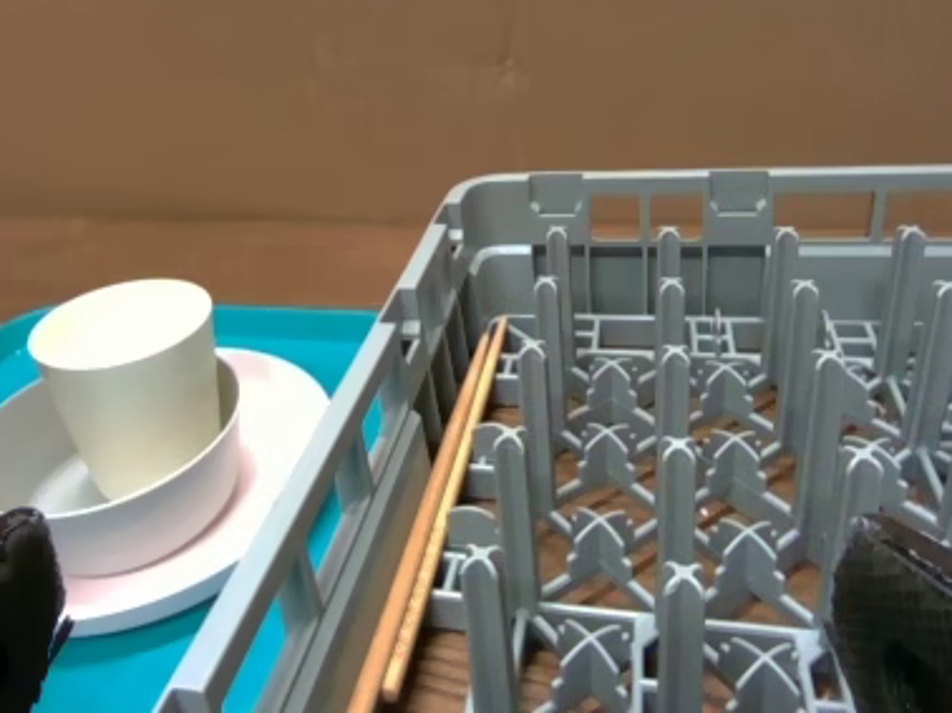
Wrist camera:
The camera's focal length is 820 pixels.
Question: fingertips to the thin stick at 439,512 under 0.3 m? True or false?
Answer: true

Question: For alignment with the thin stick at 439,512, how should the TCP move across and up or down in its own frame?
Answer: left: 0.003 m; down: 0.161 m

